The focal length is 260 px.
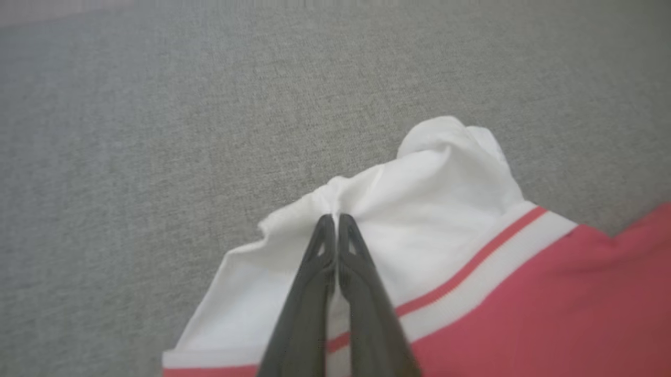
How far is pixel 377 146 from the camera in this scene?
11.7 cm

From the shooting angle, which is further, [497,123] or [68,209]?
[497,123]

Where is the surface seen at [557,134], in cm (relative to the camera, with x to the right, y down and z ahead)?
(11.6, -3.4, 13.0)

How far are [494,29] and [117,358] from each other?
249 millimetres

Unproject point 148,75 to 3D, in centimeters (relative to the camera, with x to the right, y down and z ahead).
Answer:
(-9.2, -6.1, 12.2)

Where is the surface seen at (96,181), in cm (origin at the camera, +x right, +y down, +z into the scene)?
(-9.8, -0.8, 10.2)

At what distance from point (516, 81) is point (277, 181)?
0.143m

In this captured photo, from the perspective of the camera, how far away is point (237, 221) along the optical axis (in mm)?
101

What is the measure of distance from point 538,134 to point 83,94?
225 mm

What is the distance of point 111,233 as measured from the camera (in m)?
0.096

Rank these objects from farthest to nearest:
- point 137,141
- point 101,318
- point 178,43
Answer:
1. point 178,43
2. point 137,141
3. point 101,318

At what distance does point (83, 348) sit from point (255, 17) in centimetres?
17.2

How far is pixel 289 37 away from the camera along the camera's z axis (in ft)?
0.452

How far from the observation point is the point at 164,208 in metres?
0.100

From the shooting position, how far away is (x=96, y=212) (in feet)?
0.320

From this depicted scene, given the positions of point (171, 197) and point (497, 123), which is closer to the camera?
point (171, 197)

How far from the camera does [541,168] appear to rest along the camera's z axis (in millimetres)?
122

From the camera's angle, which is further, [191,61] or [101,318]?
[191,61]

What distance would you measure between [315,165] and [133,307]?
86 millimetres

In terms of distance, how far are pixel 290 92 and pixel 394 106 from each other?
0.168 feet

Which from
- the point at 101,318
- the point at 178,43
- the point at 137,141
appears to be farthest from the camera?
the point at 178,43

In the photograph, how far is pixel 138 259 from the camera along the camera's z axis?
9.3cm

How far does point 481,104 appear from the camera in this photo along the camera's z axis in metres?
0.131
